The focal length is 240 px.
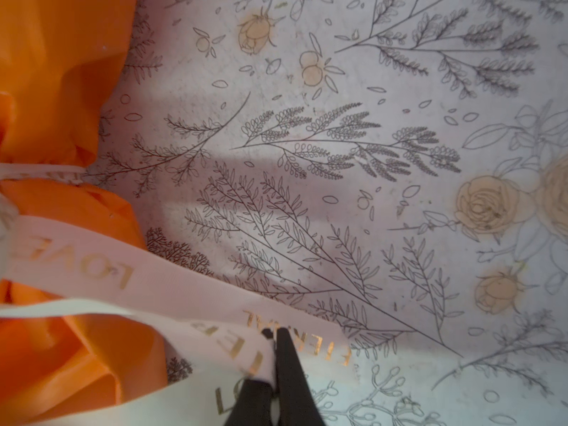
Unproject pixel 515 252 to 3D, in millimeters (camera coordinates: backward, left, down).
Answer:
(-119, -110, 17)

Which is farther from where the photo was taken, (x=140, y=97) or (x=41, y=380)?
(x=140, y=97)

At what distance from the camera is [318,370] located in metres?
0.129

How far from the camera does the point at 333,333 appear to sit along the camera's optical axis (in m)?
0.128

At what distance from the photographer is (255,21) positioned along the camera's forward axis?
12.6 cm

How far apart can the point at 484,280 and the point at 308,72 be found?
13.1cm

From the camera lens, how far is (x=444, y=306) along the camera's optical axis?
123 mm

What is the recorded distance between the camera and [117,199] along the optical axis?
115mm

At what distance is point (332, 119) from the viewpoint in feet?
0.409

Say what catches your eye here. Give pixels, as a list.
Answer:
- cream lettered ribbon [85, 258]

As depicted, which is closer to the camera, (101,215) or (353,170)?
(101,215)

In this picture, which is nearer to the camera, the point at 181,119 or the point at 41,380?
the point at 41,380

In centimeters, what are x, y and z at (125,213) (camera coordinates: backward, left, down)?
(-11.5, 7.9, 0.0)

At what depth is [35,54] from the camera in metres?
0.074

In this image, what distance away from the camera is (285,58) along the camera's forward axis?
12.6 cm

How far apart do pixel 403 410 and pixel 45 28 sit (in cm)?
21.3

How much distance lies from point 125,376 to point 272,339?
0.205 ft

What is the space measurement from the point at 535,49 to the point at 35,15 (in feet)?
0.657
